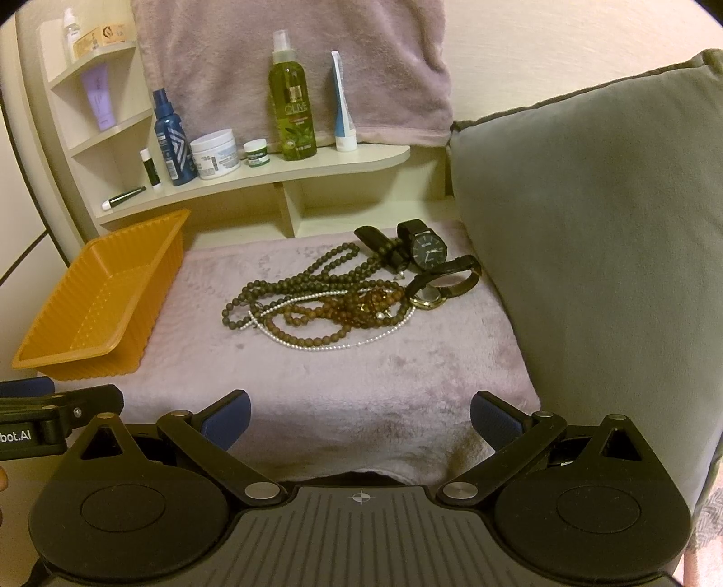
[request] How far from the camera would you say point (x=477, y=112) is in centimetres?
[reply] 41.2 centimeters
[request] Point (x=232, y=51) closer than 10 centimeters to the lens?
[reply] no
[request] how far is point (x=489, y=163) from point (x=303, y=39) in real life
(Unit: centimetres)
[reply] 28.2 centimeters
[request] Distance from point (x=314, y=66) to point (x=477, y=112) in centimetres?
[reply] 24.2 centimeters
